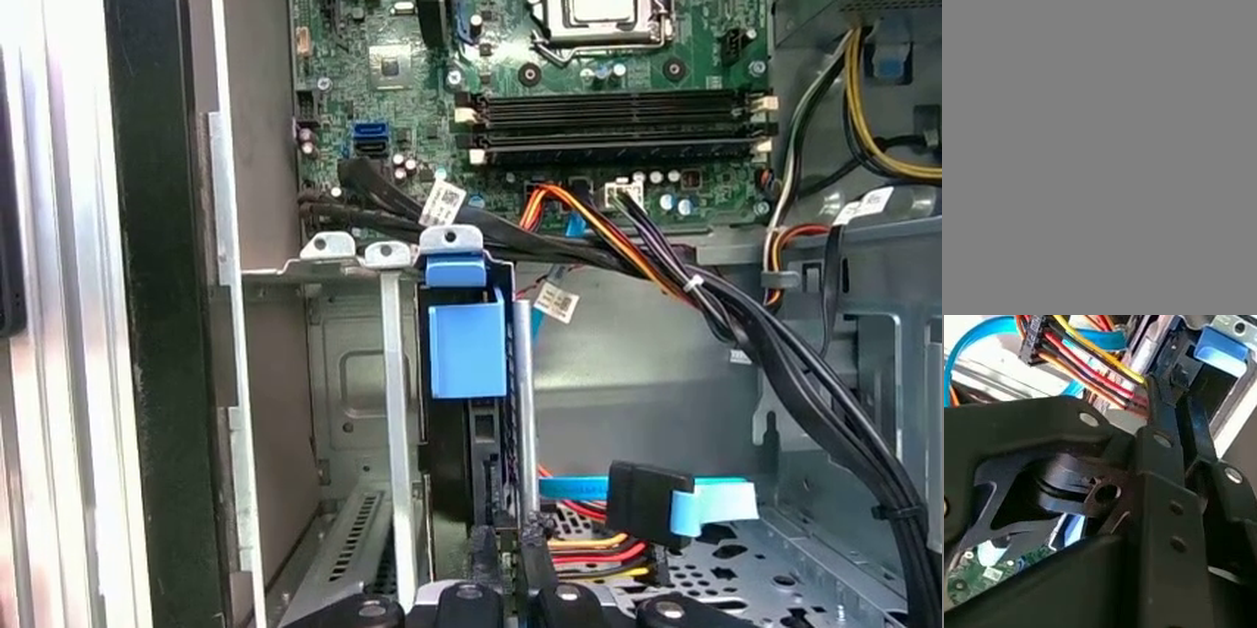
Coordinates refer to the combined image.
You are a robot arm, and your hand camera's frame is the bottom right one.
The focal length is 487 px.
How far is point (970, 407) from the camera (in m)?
0.096
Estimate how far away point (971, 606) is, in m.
0.065
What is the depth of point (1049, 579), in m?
0.074
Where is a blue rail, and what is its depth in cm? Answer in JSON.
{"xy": [1219, 351], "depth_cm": 14.9}
